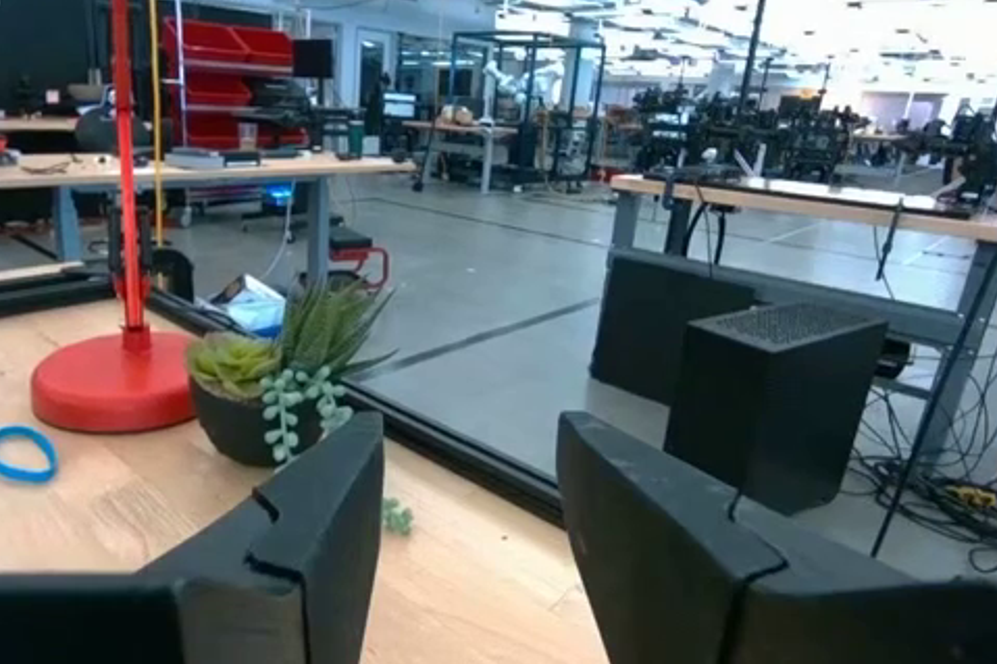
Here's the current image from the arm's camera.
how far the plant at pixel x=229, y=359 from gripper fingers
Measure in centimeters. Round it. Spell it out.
thirty-five centimetres
